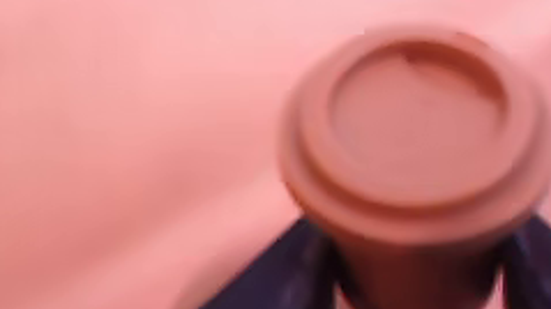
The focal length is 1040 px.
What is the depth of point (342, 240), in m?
0.11
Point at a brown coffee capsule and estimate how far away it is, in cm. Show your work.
Pixel: (418, 157)
Opposite edges: (286, 108), (514, 230)
Span in the image = √((514 - 286)² + (230 - 108)²) = 259 px
Actual span ≈ 2.9 cm
Distance from the camera = focal length · actual span / span in the image = 1040 · 2.9 / 259 = 11.6 cm
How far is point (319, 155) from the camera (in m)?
0.11
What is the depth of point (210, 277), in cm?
14.5
